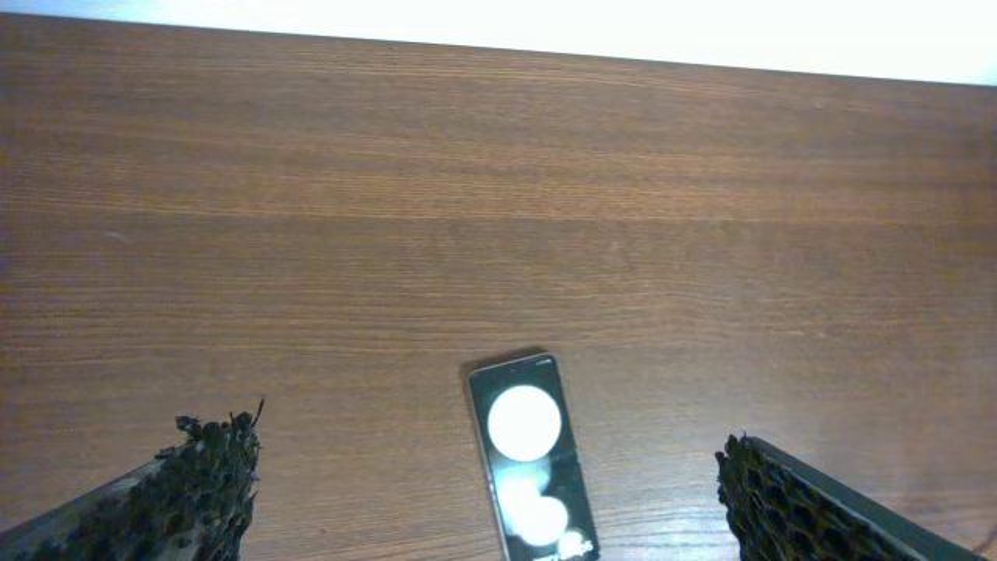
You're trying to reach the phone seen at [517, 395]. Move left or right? right
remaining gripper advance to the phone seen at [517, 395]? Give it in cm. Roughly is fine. 24 cm
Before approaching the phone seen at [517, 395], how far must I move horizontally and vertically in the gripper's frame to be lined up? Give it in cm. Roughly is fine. 1 cm right, then 18 cm down
